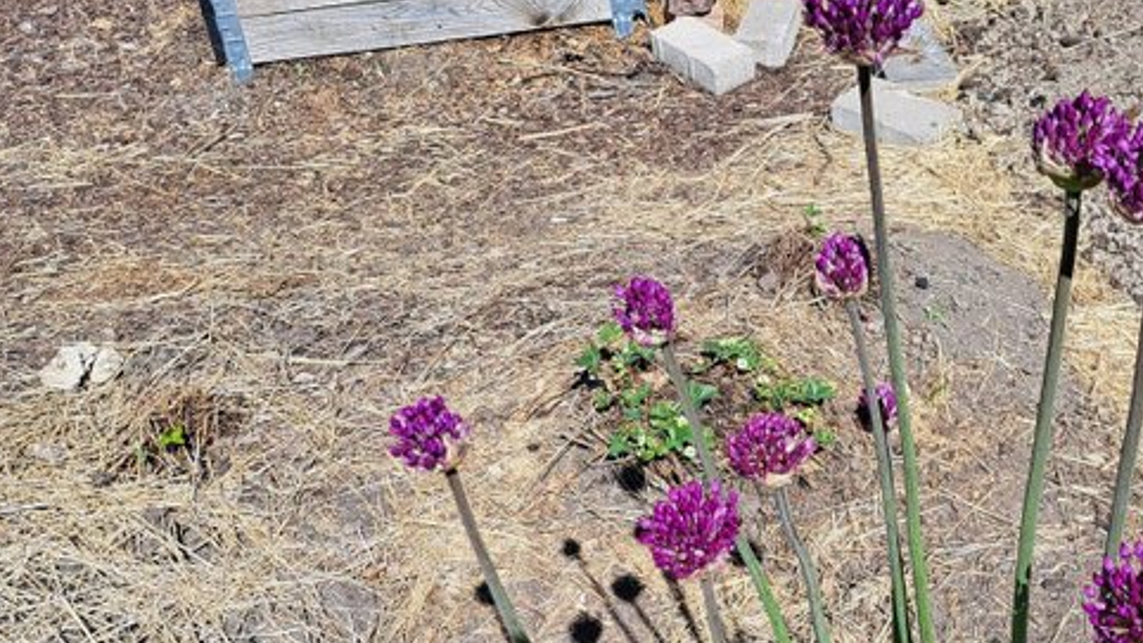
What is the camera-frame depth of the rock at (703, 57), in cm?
532.4
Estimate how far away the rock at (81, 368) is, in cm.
387.5
